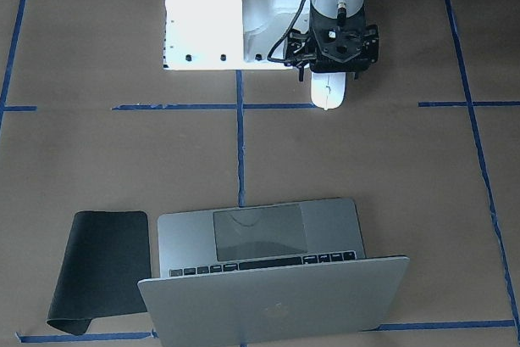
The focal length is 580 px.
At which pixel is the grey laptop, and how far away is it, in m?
(286, 274), 0.656 m
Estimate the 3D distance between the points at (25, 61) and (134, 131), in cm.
24.4
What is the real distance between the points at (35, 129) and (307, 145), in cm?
44.7
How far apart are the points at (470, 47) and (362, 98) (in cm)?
23.9
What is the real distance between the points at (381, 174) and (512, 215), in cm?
21.8
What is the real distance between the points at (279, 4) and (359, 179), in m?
0.371
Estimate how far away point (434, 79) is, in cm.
104.1
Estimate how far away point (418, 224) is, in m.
0.922
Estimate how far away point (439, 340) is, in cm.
84.5
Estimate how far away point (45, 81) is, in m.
1.004
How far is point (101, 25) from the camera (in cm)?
106.0
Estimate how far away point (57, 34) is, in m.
1.043
